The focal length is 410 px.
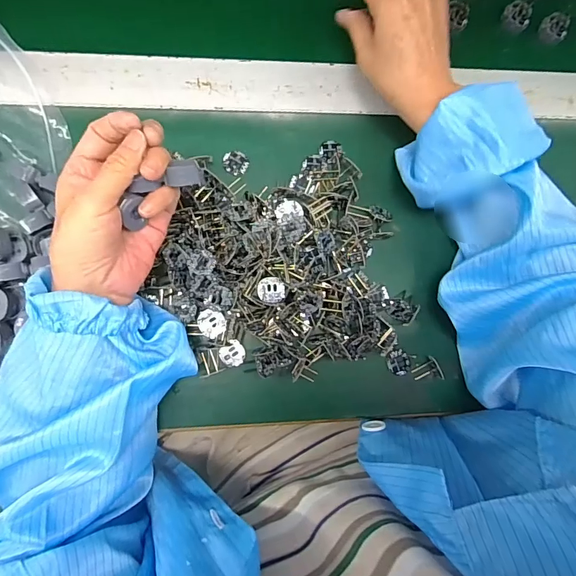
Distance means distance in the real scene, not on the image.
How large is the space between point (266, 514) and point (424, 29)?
41.0 cm

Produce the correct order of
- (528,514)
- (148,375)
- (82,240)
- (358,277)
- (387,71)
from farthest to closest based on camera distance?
(358,277) > (387,71) > (148,375) > (82,240) > (528,514)

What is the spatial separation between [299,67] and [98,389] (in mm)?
341

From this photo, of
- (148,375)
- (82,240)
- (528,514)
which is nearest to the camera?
(528,514)

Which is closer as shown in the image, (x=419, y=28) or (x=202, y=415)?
(x=419, y=28)

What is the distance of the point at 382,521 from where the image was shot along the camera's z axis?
0.273 m

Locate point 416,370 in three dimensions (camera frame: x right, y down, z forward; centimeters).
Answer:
(12.4, 7.9, 39.2)

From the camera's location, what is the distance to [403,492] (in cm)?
25.8

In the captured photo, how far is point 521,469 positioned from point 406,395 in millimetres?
141

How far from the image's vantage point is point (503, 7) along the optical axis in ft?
1.400

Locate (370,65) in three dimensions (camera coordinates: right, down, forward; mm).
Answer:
(72, -193, 352)

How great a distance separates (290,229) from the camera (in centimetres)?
36.1

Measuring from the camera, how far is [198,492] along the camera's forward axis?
350 mm

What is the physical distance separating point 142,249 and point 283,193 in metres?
0.144

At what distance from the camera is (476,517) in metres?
0.217

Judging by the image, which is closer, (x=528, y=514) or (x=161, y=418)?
(x=528, y=514)

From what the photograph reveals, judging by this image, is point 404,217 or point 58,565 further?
point 404,217

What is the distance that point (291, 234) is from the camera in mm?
361

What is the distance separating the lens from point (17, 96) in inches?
14.34

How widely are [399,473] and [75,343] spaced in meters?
0.239

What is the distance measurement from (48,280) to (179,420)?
0.556ft

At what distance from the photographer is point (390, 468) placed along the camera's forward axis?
0.271 metres

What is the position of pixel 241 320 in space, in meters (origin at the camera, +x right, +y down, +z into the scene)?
(-0.042, 0.030, 0.369)
